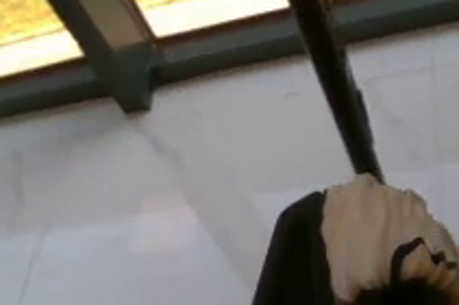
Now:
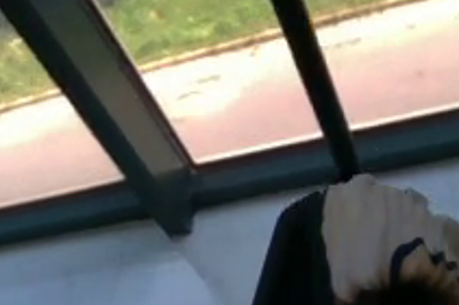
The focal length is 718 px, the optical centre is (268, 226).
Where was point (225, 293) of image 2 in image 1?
[183, 170]
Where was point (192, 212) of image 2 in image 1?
[151, 88]
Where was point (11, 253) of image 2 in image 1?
out of view
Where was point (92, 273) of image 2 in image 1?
[43, 154]
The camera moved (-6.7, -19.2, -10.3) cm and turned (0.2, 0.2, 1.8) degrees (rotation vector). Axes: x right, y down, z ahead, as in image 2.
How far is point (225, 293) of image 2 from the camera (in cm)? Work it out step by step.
Match in image 1: (183, 170)
Lens distortion: small
Without the rotation = (183, 170) rotated by (-0.2, -0.2, -1.8) degrees = (179, 175)
Disparity in y = 175 - 293 = -118 px
Pixels from centre = 175 - 226 = -51 px
Depth = (focal length × move down - pixels from centre × move ahead) / disparity = (718 × (-19.2) - (-51) × (-10.3)) / (-118) = (-13785.6 - 525.3) / (-118) = -14310.9 / (-118) = 121.3 cm
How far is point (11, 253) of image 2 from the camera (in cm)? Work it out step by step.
Match in image 1: out of view, so can't triangulate
Depth by eye ≈ 141.8 cm
